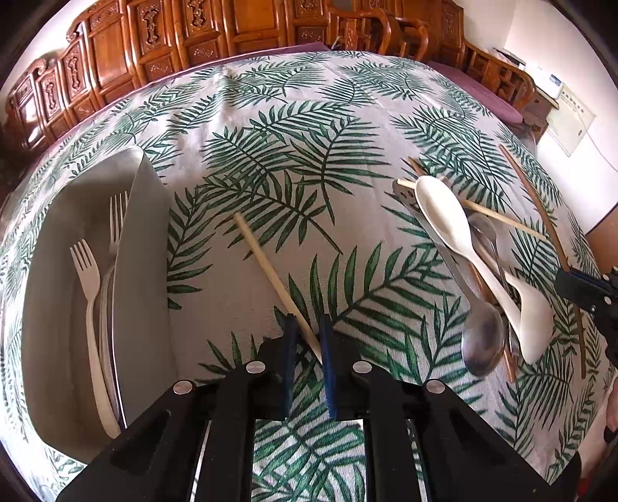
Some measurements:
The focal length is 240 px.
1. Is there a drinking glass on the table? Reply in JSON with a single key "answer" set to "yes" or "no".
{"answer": "no"}
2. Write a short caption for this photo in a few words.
Black gripper above a leafy tablecloth
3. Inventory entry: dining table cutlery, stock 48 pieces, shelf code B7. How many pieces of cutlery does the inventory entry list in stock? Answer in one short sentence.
The entry lists 48 pieces in stock.
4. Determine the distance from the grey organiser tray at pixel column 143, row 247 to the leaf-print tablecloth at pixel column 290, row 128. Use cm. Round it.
18
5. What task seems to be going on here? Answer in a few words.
Sorting utensils
